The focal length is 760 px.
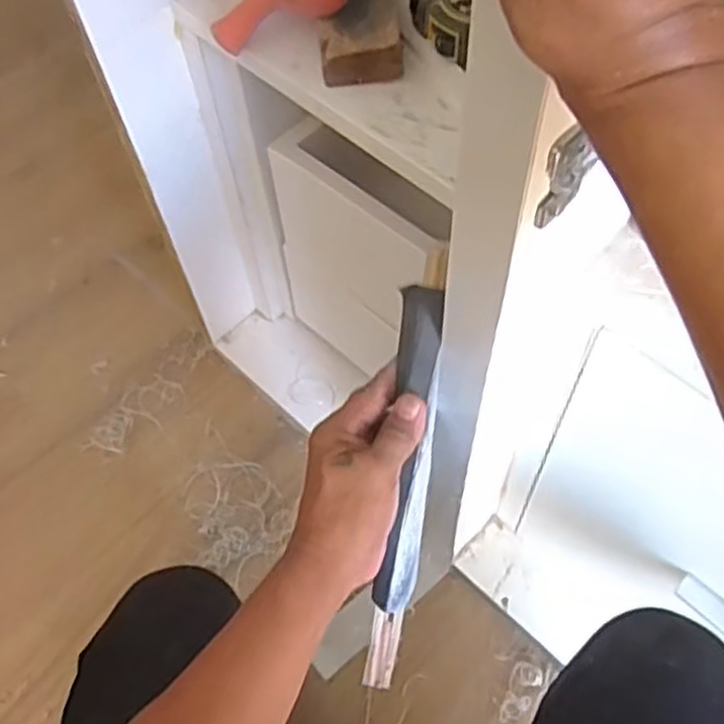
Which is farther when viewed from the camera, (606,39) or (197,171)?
(197,171)

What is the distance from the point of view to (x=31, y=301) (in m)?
1.04

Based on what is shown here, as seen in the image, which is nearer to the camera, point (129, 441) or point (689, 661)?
point (689, 661)

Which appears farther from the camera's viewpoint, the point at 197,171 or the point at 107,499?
the point at 107,499

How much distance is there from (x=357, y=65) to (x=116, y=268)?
62.8 cm

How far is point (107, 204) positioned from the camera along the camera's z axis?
1.09 metres

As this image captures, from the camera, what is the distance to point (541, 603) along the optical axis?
82.3 centimetres

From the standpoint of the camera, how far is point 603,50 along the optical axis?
223mm

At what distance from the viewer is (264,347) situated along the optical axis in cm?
98.8

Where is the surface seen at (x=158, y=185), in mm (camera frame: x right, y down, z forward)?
(-198, -172, 736)

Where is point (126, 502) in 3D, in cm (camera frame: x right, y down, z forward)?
(-27.8, 16.5, 89.4)

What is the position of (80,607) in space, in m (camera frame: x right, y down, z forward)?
(-0.315, 0.274, 0.847)

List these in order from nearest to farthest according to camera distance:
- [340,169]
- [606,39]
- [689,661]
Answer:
[606,39] < [689,661] < [340,169]

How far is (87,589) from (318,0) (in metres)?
0.66

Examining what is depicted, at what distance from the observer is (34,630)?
32.89 inches

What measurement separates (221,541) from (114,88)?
0.49m

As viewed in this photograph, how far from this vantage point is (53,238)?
1.08 m

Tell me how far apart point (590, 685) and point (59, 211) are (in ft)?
3.08

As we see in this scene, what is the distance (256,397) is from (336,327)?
0.14 metres

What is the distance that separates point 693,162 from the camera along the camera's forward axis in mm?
214

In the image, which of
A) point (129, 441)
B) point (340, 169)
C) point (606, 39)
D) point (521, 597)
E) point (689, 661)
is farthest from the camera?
point (129, 441)

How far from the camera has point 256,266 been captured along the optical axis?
0.91 metres

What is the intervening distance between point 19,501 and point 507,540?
578 millimetres
